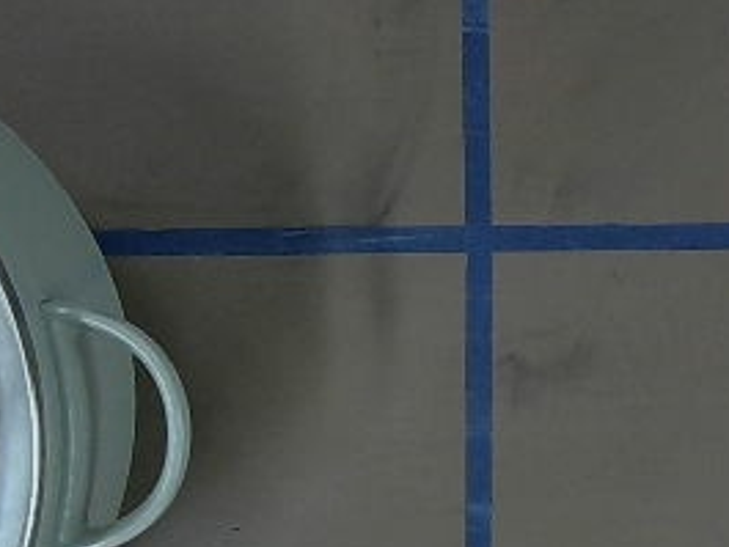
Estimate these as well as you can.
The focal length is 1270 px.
the depth at the point at (584, 287), in cm?
~47.7 cm.
Tell me the distance between the camera and the point at (513, 232). Give it in cm.
~47.8 cm.
depth from camera for the point at (97, 246)
Give it in cm.
~48.0 cm.
How far is the point at (675, 174) from where the picture was taken, in cm?
~47.5 cm.
